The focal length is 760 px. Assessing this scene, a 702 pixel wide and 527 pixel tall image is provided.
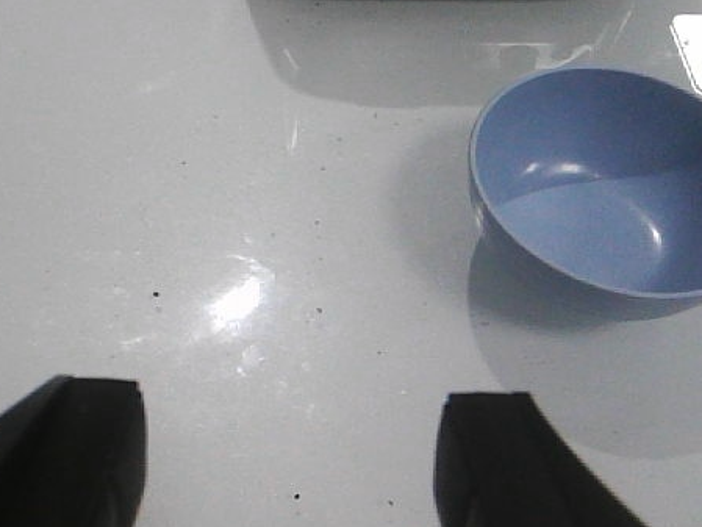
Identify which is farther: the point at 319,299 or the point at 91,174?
the point at 91,174

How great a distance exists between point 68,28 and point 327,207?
20.6 cm

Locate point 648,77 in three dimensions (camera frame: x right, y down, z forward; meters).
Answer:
(0.143, -0.090, 0.383)

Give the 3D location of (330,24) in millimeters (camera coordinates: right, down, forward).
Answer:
(-13, -149, 478)

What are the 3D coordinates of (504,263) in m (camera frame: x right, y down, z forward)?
(0.068, 0.000, 0.348)

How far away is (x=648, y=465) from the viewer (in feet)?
1.087

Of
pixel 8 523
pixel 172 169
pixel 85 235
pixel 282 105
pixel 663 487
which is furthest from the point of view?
pixel 282 105

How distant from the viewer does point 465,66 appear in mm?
464

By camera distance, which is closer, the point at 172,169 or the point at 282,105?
the point at 172,169

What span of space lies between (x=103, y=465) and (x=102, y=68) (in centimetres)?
39.4

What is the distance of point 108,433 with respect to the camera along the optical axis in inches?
3.86

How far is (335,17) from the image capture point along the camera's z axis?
0.481m

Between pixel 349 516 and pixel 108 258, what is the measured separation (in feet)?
0.550

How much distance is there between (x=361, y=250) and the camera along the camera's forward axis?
382 mm

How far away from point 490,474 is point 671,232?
0.328 m

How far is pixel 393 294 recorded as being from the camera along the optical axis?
0.369 m

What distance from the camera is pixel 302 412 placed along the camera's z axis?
0.332m

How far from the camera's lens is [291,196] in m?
0.398

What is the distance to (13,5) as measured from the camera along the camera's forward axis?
0.467m

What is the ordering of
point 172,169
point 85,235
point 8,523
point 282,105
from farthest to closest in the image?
point 282,105
point 172,169
point 85,235
point 8,523

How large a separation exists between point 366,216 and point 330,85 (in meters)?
0.097

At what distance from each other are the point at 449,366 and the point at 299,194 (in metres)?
0.120
